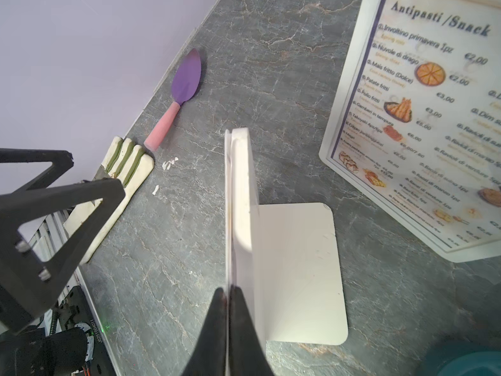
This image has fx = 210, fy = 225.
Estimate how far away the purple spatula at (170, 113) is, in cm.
39.8
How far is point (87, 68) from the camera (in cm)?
41.4
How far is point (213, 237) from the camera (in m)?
0.331
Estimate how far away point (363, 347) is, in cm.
22.7
